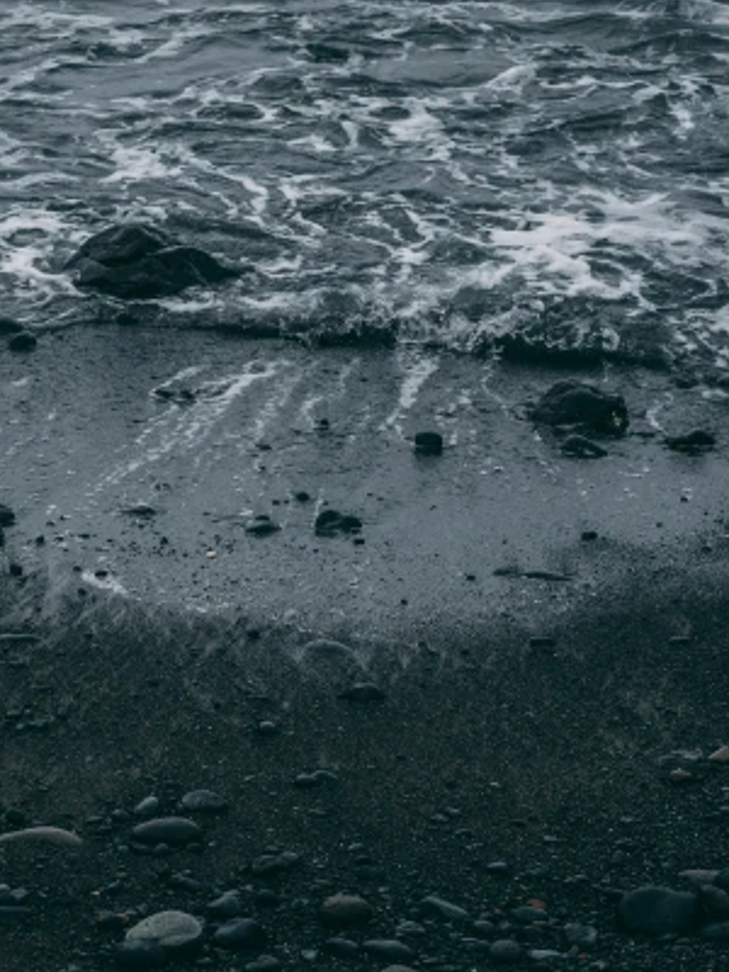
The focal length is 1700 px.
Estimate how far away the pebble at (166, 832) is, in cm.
637.9
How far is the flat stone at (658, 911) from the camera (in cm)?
592.2
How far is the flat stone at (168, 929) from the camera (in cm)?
586.7
